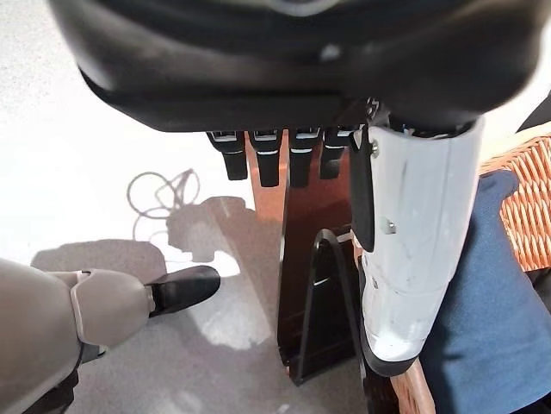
1. Which has more distance from the camera: point [531, 323] or point [169, 289]? Reply in plain English.
Checking point [169, 289] against point [531, 323], the farther from the camera turns out to be point [169, 289].
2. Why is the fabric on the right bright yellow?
It's actually dark blue.
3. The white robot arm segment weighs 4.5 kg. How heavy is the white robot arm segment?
The white robot arm segment weighs 4.5 kg.
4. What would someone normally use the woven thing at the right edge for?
A woven basket is normally used for holding or carrying things.
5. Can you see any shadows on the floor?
Yes, there are shadows cast across the pale floor.
